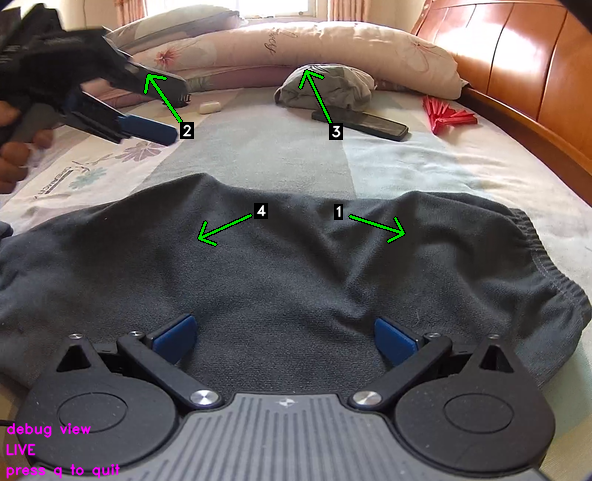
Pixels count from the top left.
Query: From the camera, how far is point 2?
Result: 5.0 inches
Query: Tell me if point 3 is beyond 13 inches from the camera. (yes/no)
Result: Yes
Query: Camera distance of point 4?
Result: 7.8 inches
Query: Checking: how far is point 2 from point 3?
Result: 16.7 inches
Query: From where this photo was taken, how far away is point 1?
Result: 7.1 inches
